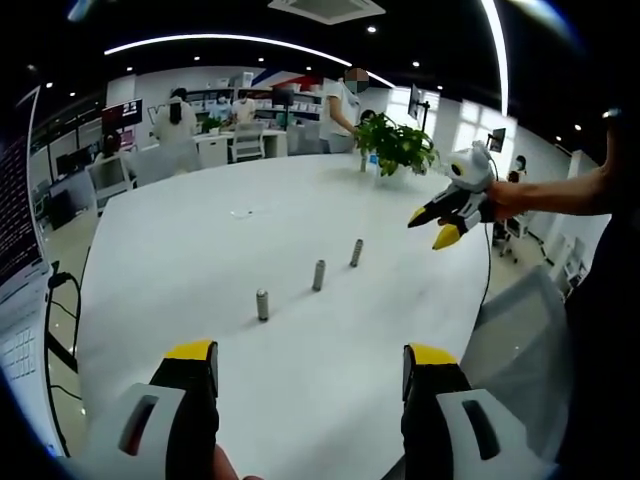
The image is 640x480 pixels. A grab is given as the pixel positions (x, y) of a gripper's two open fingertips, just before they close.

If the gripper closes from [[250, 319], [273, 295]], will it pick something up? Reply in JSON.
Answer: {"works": true}

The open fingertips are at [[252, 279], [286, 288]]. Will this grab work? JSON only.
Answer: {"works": false, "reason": "misses"}

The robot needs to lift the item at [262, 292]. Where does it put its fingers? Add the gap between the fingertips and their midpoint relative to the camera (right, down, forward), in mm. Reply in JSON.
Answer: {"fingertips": [[248, 302], [280, 311]], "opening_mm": 47, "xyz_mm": [-70, 78, 275]}

